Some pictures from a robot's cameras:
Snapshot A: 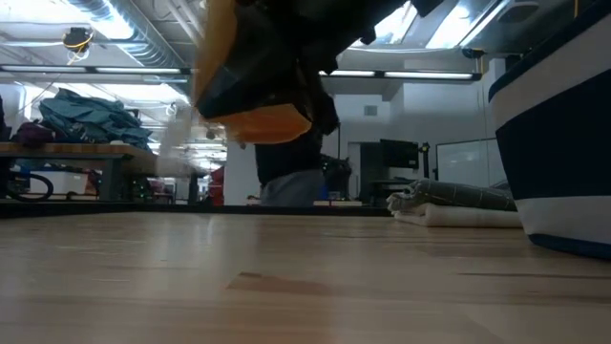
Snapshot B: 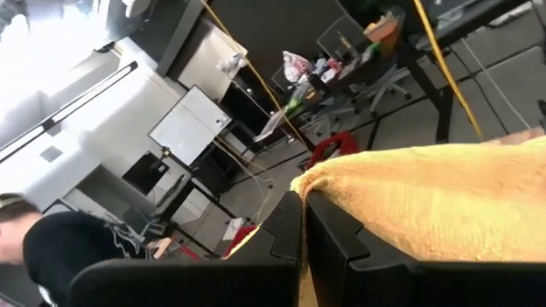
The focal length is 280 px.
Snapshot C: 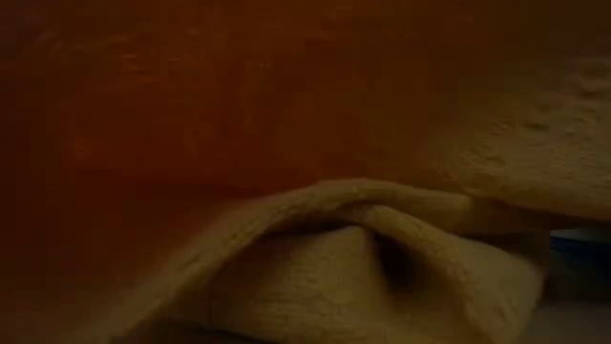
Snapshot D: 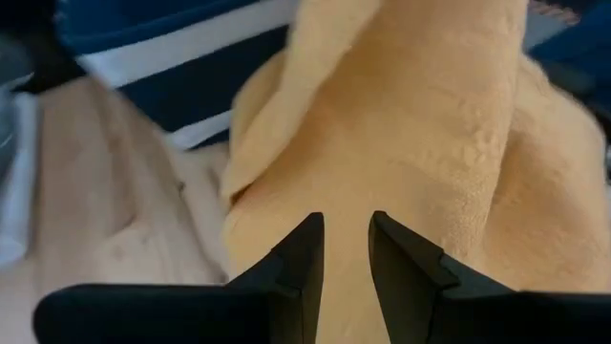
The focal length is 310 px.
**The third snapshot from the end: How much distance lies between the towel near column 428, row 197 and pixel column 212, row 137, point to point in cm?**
312cm

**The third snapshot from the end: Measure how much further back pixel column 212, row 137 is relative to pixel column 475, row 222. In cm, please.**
303cm

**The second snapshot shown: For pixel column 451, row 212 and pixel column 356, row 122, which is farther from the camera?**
Pixel column 356, row 122

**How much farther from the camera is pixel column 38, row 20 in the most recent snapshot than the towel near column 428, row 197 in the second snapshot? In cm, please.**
28cm

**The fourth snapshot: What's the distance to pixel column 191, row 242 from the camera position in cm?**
26cm

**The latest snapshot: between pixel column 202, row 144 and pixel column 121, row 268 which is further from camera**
Pixel column 202, row 144

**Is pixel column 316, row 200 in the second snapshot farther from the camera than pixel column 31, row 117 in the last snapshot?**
No

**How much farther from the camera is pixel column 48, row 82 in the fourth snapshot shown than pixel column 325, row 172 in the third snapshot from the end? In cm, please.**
33cm

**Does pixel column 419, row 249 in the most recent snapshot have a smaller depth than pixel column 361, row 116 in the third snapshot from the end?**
Yes

